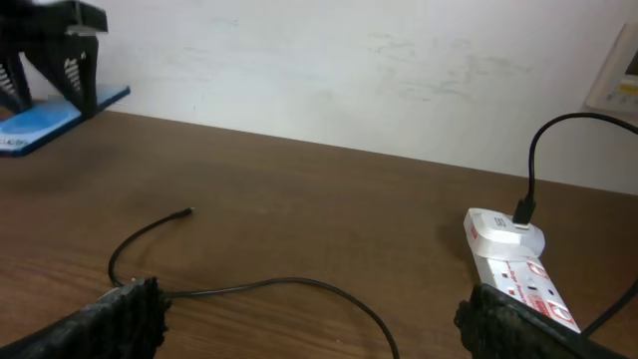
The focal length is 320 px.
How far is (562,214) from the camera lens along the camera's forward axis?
49.0 cm

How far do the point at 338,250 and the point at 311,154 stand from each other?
0.845ft

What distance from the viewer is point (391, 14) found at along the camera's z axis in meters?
0.514

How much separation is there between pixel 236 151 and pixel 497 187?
1.491 feet

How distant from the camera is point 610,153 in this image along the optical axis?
54.8cm

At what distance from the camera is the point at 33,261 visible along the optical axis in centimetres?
31.3

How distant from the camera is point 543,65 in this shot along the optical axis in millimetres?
507

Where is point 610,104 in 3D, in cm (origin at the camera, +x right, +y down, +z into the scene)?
(46.1, -11.6, 50.2)

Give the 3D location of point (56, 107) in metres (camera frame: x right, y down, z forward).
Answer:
(-0.288, -0.079, 0.355)

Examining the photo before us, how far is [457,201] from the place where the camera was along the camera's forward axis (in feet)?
1.614

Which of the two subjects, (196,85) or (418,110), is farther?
(196,85)

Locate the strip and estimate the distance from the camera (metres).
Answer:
[513,261], 0.337 metres

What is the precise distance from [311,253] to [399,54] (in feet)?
1.215

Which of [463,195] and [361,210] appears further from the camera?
[463,195]

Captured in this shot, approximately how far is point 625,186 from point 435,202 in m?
0.382

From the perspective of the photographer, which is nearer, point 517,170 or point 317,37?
point 317,37

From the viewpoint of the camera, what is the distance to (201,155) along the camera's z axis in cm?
55.0

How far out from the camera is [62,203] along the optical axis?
396mm

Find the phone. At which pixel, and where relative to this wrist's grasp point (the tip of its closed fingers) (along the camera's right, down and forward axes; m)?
[45,124], offset (-0.272, -0.089, 0.227)
